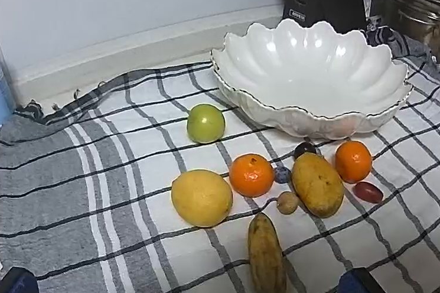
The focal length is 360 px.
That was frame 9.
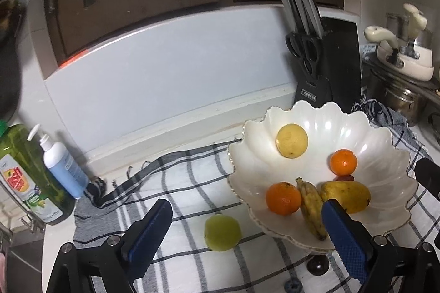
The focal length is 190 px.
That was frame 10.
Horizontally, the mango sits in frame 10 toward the right.
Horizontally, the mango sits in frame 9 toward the right.
